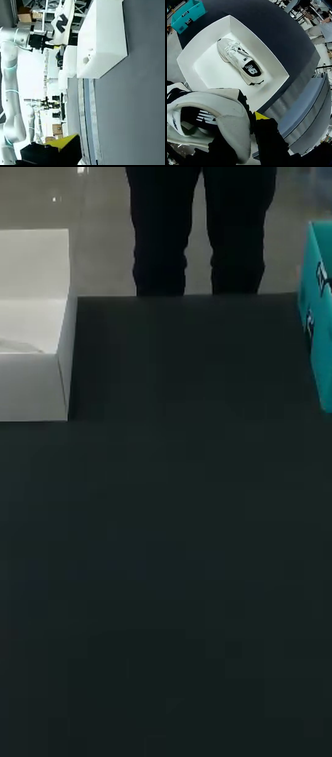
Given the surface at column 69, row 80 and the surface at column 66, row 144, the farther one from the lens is the surface at column 69, row 80.
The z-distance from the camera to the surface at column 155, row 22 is 0.433 meters.
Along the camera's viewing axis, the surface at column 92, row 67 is 0.748 meters out.
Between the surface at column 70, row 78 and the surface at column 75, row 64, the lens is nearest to the surface at column 75, row 64.
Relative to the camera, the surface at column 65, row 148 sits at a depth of 0.093 meters.
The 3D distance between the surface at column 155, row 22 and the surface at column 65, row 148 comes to 0.483 meters.
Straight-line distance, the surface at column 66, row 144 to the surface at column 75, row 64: 1.668 meters.
